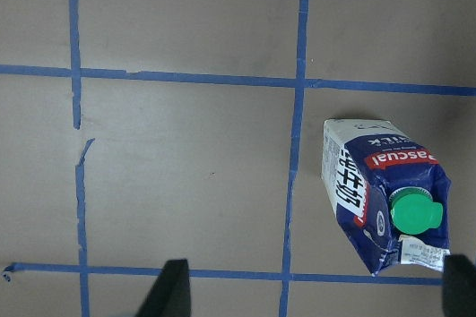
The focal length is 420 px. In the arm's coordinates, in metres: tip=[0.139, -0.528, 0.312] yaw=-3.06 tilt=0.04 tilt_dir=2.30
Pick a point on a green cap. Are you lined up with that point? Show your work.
Green cap: at (417, 214)
Where the gripper would land: (287, 127)
Error right in the picture ≈ 0.085 m
Error up in the picture ≈ -0.032 m
Picture right, in the arm's axes = (cos(yaw), sin(yaw)) = (cos(-3.06), sin(-3.06)) = (-0.997, -0.082)
Picture up, in the arm's axes = (-sin(yaw), cos(yaw)) = (0.082, -0.997)
Move = error right × picture right + error up × picture up = 0.085 × (-0.997, -0.082) + (-0.032) × (0.082, -0.997) = (-0.087, 0.025) m
New position = tip + move = (0.139, -0.528) + (-0.087, 0.025) = (0.052, -0.503) m
Length of the move = √((-0.087)² + 0.025²) = 0.091 m
Lined up (within 0.02 m)? 0.091 ≥ 0.02, so no
